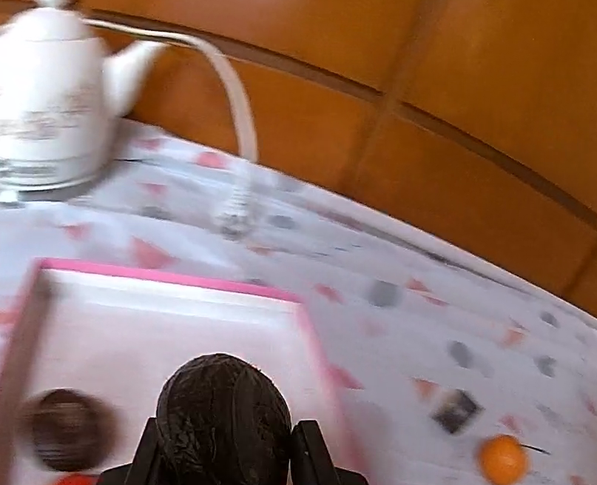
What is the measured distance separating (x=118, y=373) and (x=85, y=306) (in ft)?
0.198

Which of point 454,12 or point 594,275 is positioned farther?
point 594,275

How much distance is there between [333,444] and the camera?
9.41 inches

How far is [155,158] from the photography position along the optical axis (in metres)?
0.486

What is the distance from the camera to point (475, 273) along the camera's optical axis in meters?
0.575

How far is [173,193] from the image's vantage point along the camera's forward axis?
0.452 meters

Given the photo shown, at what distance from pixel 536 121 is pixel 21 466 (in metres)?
0.612

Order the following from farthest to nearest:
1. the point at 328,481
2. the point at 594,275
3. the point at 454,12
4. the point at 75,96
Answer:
the point at 594,275 > the point at 454,12 > the point at 75,96 > the point at 328,481

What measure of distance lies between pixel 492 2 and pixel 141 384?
1.724 feet

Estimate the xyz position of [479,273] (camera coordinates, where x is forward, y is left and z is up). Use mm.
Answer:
(576, -245, -35)

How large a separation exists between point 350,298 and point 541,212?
344mm

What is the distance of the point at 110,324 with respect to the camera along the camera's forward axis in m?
0.272

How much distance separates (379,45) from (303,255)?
25.6 centimetres

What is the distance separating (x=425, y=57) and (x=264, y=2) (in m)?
0.188

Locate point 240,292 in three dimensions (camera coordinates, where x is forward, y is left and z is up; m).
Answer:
(0.314, 0.040, -0.035)

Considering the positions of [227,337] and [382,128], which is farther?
[382,128]

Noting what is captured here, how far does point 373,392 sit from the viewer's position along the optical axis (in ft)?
1.064

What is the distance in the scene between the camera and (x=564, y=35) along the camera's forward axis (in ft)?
1.474

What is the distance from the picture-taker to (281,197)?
0.512 meters

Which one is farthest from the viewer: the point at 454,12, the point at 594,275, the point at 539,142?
the point at 594,275

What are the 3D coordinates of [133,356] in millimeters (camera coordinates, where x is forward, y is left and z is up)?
(257, 100, -69)

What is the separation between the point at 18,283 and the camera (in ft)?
0.882
